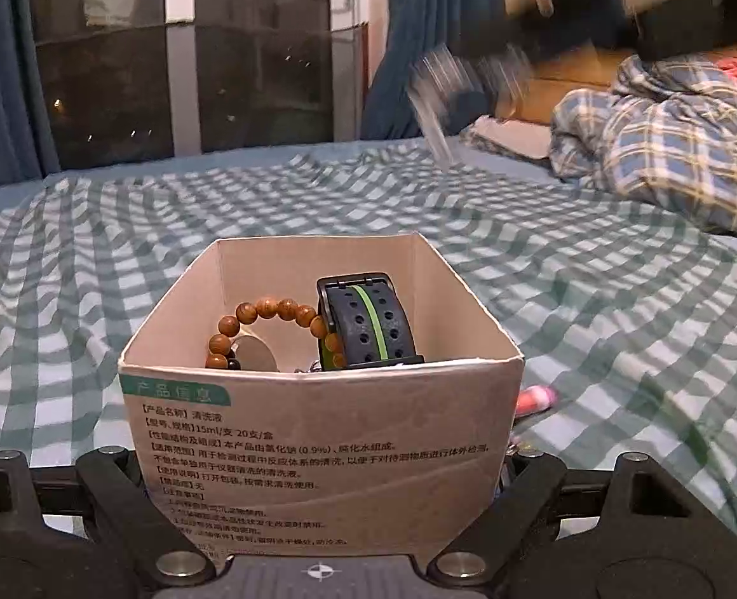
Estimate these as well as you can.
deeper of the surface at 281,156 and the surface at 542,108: The surface at 542,108
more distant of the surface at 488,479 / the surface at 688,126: The surface at 688,126
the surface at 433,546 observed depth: 99 mm
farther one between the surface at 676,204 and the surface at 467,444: The surface at 676,204
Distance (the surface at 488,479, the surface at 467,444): 12 mm
